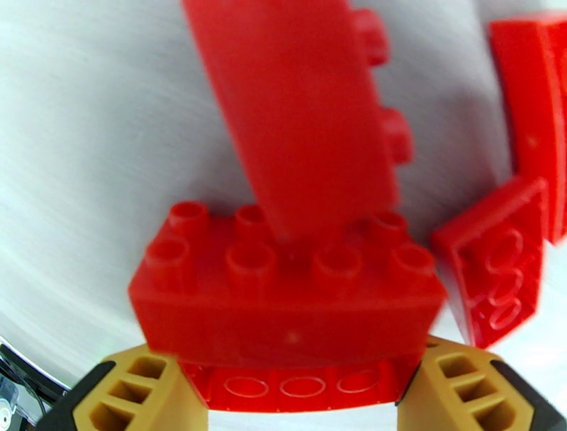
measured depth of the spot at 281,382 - 7.4 cm
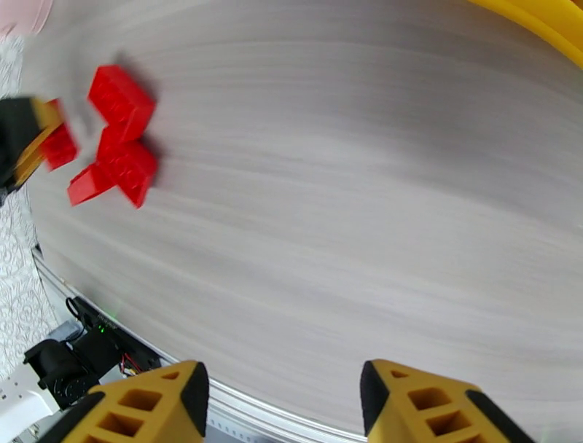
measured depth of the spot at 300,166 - 16.8 cm
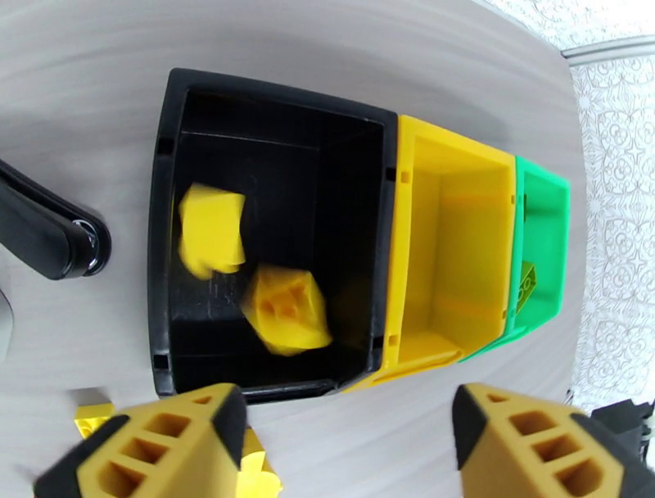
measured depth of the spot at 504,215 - 23.7 cm
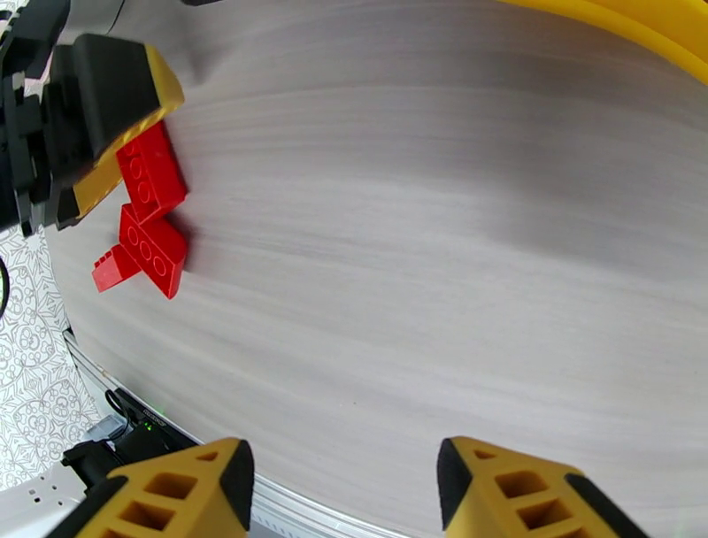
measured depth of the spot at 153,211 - 19.3 cm
